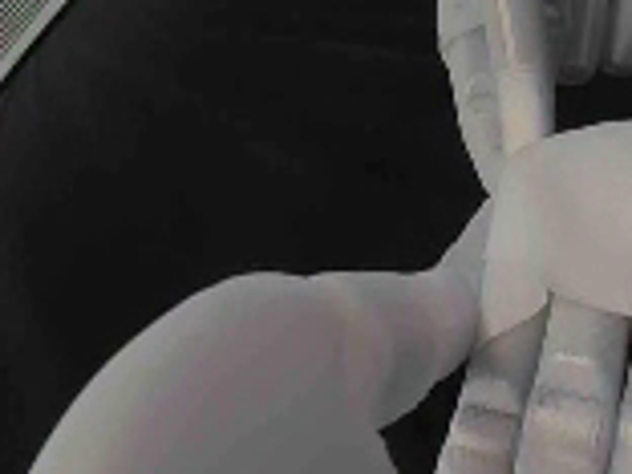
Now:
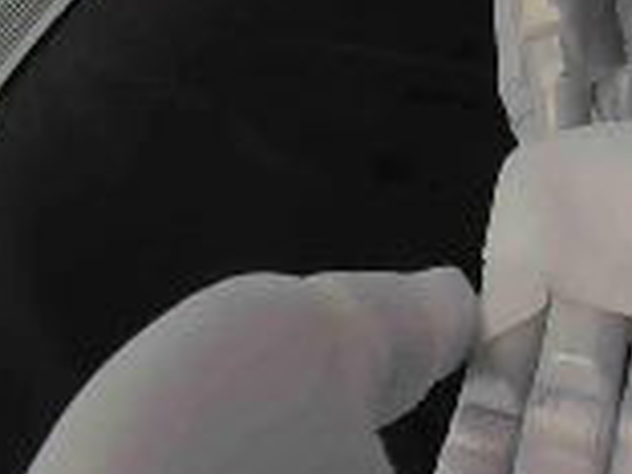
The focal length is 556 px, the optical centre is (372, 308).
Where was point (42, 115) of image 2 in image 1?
[39, 114]
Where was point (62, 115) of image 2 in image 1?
[59, 114]
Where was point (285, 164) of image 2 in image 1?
[282, 161]
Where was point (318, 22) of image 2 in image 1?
[314, 19]
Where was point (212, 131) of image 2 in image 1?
[209, 129]
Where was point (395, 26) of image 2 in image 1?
[392, 22]
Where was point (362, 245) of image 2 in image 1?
[360, 242]
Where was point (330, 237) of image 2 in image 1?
[327, 234]
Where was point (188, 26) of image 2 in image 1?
[185, 24]
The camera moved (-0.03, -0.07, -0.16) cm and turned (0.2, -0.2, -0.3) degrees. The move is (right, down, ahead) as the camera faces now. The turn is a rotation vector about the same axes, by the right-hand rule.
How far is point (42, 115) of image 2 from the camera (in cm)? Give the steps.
Match in image 1: (39, 114)
Lens distortion: too large to triangulate
Estimated depth ≈ 106.1 cm
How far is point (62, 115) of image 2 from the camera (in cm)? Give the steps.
Match in image 1: (59, 114)
Lens distortion: too large to triangulate
Estimated depth ≈ 103.6 cm
